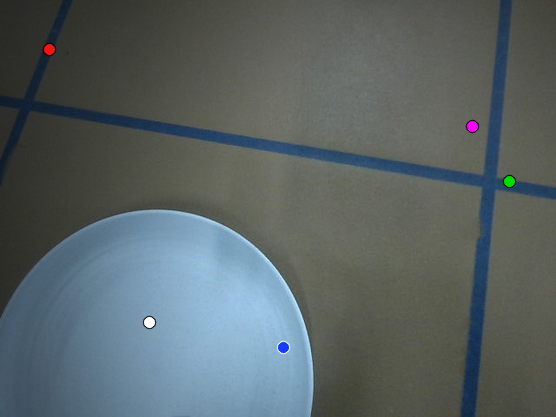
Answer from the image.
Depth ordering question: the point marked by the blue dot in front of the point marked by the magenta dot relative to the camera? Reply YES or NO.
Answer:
YES
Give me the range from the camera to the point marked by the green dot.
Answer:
Estimated at 31.5 centimetres.
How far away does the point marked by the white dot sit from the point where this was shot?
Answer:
Looks like 30.2 centimetres.
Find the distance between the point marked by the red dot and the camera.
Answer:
37.1 centimetres.
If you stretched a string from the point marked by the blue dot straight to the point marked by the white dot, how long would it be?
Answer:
Around 10.3 centimetres.
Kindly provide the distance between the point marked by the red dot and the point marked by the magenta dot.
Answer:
38.2 centimetres or so.
